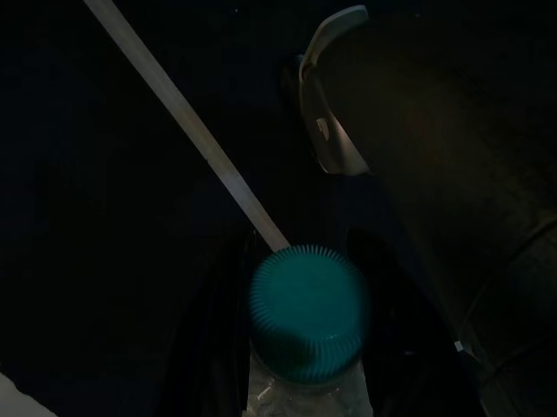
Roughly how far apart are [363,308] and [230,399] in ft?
0.11

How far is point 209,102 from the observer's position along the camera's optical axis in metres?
0.53

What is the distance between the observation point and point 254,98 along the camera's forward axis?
528 mm

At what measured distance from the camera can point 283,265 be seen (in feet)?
0.28

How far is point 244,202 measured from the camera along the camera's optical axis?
552 millimetres

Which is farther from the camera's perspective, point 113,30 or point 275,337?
point 113,30

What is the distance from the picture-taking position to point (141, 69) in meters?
0.50

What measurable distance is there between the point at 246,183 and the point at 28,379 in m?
0.46

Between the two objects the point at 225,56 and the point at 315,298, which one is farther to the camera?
the point at 225,56

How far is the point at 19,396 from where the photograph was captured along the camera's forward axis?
57.5 centimetres

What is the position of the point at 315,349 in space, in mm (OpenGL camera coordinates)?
(8, -29, -74)

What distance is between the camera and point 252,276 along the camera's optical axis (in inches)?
3.47

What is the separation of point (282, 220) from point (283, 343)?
1.617ft

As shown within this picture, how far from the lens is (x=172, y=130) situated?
0.53 meters

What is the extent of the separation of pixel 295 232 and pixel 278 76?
0.770ft

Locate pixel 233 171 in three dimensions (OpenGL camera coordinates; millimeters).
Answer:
(-68, 56, -546)

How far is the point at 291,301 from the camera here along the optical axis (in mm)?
79

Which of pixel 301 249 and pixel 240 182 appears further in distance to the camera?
pixel 240 182

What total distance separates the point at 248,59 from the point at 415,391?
20.51 inches

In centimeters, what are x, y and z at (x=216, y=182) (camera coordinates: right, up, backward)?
(-9.3, 4.0, -54.7)

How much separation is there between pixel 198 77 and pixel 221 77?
3.3cm
